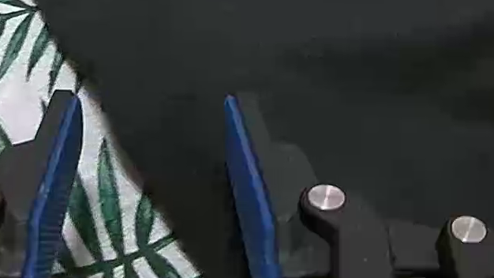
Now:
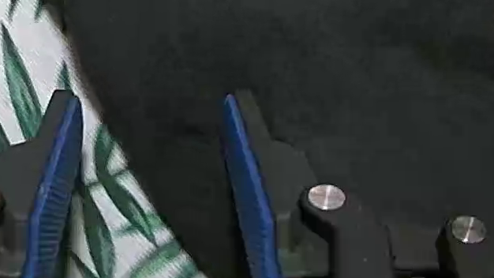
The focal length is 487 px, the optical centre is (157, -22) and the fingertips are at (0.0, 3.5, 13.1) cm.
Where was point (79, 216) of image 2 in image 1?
out of view
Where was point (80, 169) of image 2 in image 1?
[121, 240]
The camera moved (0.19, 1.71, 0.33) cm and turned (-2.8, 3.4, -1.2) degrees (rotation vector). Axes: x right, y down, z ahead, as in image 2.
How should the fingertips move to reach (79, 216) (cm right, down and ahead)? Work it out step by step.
Same point in image 1: out of view, so can't triangulate
Estimated depth ≈ 11.9 cm
Right of the camera ≈ -2.1 cm
Down from the camera ≈ 6.4 cm
From the fingertips = (right, down, depth) − fingertips = (-2.1, 6.4, 11.9) − (0.0, 3.5, 13.1) = (-2.1, 2.9, -1.2) cm
Would the fingertips close on that exact spot? no
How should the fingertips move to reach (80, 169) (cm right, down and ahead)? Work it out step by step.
Same point in image 1: (121, 240)
Lens distortion: too large to triangulate
Estimated depth ≈ 12.8 cm
Right of the camera ≈ -2.2 cm
Down from the camera ≈ 5.3 cm
From the fingertips = (right, down, depth) − fingertips = (-2.2, 5.3, 12.8) − (0.0, 3.5, 13.1) = (-2.2, 1.8, -0.3) cm
Would the fingertips close on that exact spot? maybe
